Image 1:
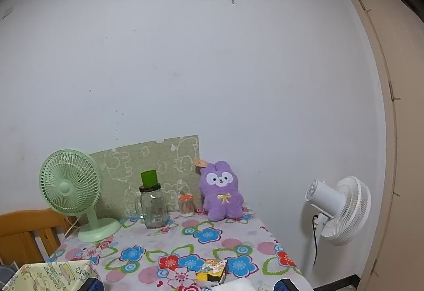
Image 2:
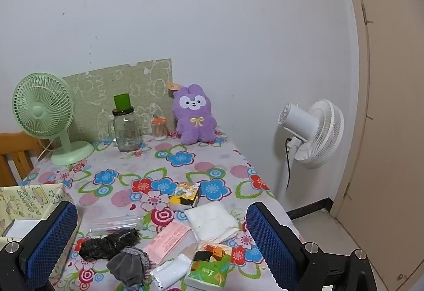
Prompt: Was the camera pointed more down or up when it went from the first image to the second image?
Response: down

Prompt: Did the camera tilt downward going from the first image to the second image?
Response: yes

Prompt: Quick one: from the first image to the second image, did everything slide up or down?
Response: up

